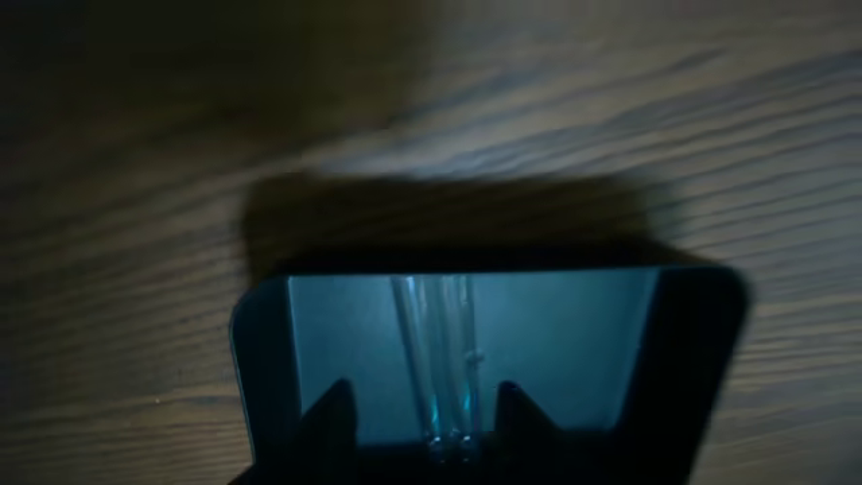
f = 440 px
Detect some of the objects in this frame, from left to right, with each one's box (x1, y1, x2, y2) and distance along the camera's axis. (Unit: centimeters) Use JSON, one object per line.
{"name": "dark rectangular tray", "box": [232, 240, 748, 484], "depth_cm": 21.0}
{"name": "clear glass tube", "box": [392, 275, 481, 461], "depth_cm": 19.1}

